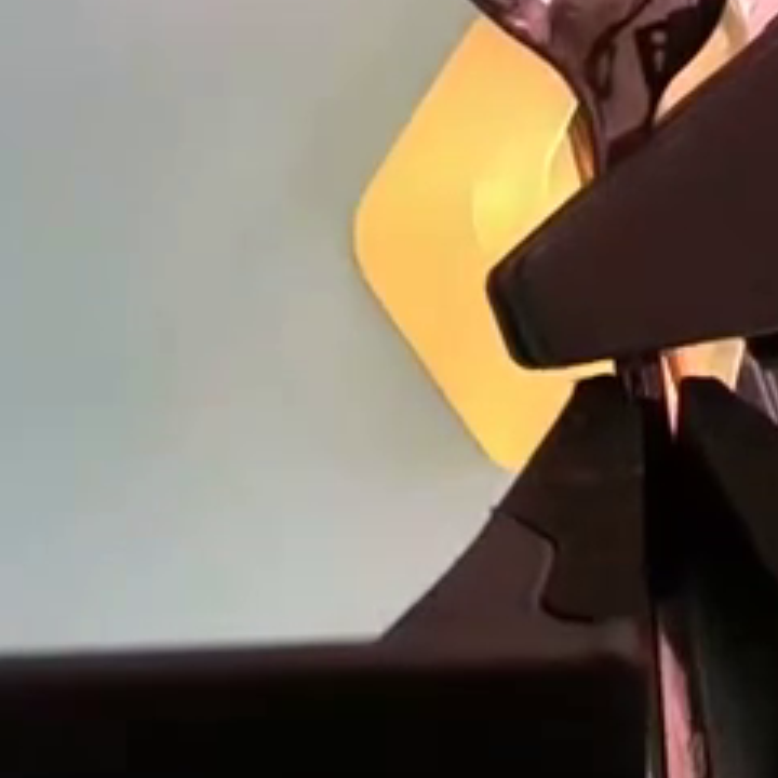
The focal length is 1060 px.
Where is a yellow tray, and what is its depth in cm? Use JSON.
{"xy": [461, 238], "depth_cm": 26.1}
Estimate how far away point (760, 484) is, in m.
0.08
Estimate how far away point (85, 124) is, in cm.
21.4
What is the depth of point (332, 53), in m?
0.28
